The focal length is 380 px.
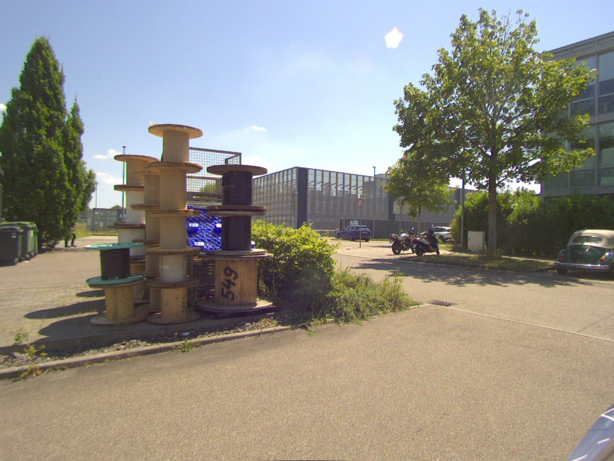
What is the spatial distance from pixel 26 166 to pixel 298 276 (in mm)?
15600

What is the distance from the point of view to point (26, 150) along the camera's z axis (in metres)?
16.3

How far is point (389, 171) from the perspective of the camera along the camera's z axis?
1097 inches

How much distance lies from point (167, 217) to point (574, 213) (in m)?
18.2

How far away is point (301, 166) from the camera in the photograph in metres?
50.9

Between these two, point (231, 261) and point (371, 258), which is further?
point (371, 258)

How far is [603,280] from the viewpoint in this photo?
35.4 ft

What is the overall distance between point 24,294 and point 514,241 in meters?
19.6

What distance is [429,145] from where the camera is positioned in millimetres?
14283

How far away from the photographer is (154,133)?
5911 mm

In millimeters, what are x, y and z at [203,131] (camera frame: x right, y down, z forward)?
(-1624, -1488, 5954)

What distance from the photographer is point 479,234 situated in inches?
779

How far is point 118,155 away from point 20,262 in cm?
907

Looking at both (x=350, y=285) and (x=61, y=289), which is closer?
(x=350, y=285)

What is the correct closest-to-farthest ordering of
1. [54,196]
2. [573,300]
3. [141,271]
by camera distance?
[141,271] → [573,300] → [54,196]

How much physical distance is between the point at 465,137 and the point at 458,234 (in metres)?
9.20

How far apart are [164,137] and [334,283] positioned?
3543 mm

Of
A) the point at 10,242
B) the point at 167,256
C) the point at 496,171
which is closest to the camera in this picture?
the point at 167,256

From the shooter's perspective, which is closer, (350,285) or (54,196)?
(350,285)

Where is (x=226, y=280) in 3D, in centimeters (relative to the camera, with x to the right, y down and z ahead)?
(-127, 76, 603)

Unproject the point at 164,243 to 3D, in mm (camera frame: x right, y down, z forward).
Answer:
(-2126, 183, 5693)

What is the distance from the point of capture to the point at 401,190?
26.0 m

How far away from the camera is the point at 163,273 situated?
5727 millimetres
